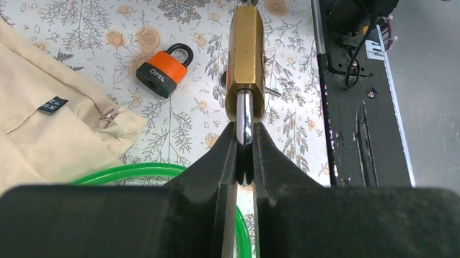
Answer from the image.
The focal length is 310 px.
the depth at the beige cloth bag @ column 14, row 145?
25.5 cm
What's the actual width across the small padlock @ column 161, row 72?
4.1 cm
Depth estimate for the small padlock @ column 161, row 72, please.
35.0 cm
